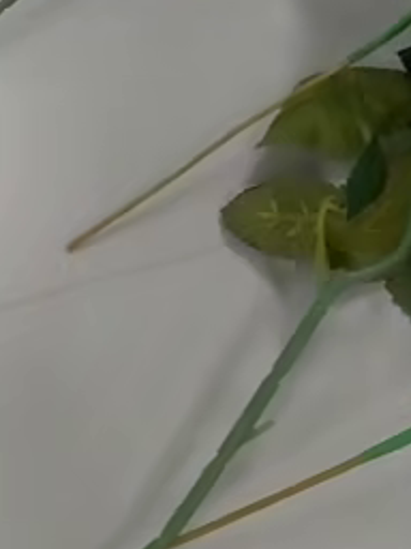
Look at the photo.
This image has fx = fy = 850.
<question>Is the point at (227, 350) less than 50 centimeters from the camera?</question>
<answer>Yes.</answer>
<question>How far is the point at (399, 172) from where the picture was taken? Use centimeters. Round it.</question>
<answer>Around 30 centimeters.</answer>
<question>At what distance from the camera does the point at (157, 457) appear? Use centimeters. Round it.</question>
<answer>Around 30 centimeters.</answer>
